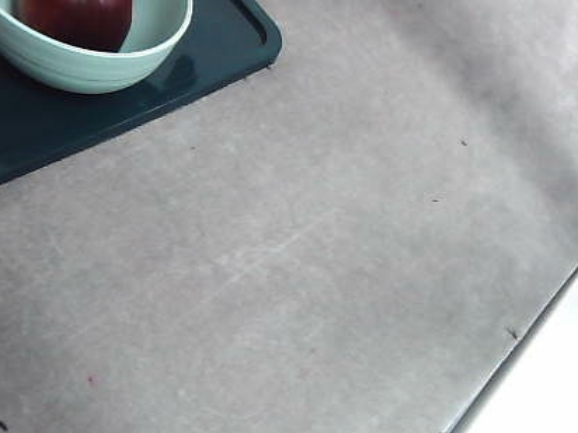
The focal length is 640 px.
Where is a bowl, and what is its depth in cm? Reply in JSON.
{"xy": [55, 63], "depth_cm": 31.9}
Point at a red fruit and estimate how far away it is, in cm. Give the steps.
Location: (77, 4)
Endpoints: (17, 9), (131, 9)
Size in pixels = 131 − 17 = 114 px
Physical size ≈ 6.1 cm
Distance = focal length × physical size ÷ size in pixels = 640 × 6.1 ÷ 114 = 34.2 cm
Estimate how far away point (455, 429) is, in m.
0.375
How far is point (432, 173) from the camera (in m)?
0.465
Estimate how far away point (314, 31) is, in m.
0.482
